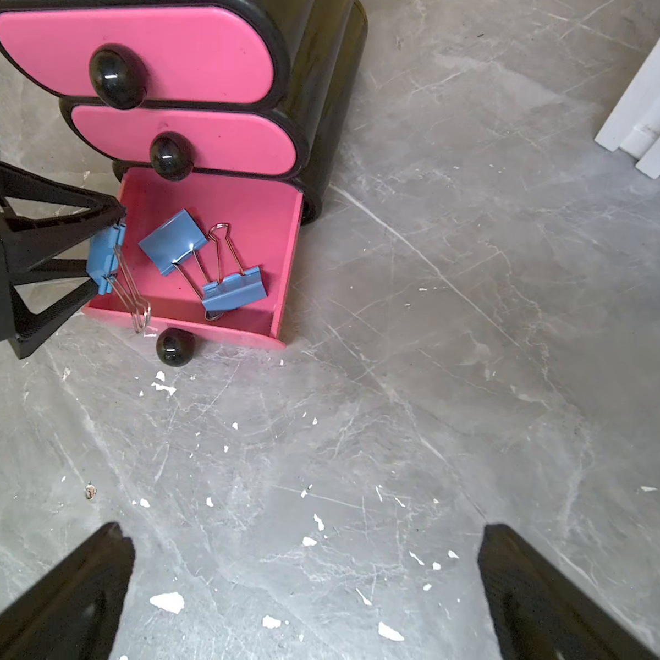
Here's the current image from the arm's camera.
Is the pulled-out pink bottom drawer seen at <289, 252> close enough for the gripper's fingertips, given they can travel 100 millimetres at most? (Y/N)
N
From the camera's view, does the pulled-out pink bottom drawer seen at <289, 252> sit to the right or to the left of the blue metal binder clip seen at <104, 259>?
right
